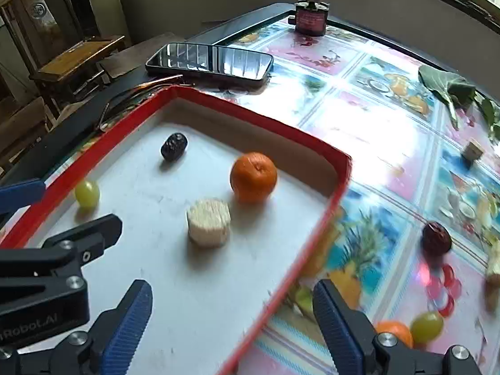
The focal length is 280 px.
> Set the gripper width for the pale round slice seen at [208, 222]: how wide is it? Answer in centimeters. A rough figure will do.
3
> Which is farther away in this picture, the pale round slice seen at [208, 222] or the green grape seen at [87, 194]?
green grape
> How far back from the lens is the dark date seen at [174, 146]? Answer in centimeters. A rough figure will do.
23
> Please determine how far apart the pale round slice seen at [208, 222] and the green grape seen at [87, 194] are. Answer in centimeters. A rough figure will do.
11
